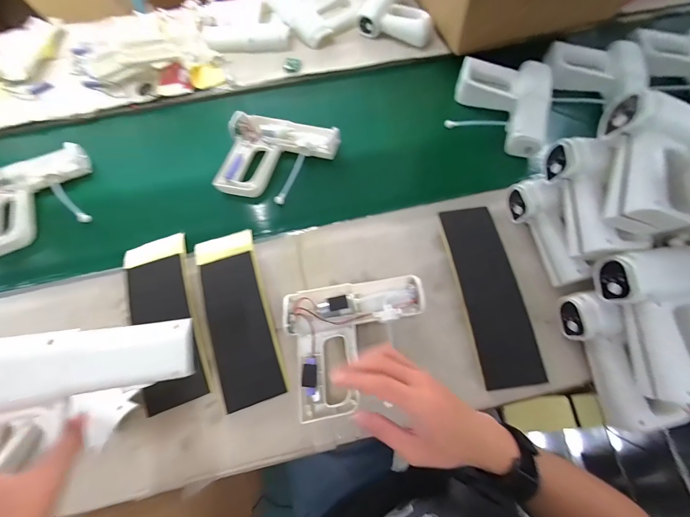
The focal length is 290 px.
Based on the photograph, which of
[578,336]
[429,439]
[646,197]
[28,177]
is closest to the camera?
[429,439]

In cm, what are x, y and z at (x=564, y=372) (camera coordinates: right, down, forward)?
(32.4, 16.9, 43.4)

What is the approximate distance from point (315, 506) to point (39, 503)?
40.9 centimetres

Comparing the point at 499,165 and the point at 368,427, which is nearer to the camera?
the point at 368,427

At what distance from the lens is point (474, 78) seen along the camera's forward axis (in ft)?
2.034

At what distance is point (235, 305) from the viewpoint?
1.546ft

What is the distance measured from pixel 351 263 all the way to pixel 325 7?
0.684m

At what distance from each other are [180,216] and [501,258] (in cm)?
64.2

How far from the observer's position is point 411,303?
459mm

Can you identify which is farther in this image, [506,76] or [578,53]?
[578,53]

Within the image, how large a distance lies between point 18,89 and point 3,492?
2.945 ft

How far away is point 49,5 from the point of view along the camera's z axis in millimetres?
1054

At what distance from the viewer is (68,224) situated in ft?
1.847

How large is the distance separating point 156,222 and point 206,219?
97 mm

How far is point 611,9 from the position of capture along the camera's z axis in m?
0.643

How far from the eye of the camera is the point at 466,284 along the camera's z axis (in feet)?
1.817

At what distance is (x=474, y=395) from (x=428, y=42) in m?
0.770

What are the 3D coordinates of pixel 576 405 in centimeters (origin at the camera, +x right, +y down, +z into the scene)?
(74.6, 47.4, 94.8)

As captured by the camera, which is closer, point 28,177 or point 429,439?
point 429,439

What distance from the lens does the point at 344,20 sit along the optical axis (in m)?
0.744

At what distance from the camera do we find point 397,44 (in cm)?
72.8

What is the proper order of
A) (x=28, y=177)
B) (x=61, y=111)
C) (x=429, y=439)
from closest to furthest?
(x=429, y=439)
(x=28, y=177)
(x=61, y=111)

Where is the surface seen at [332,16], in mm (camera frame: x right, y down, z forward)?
(-31, -612, 742)
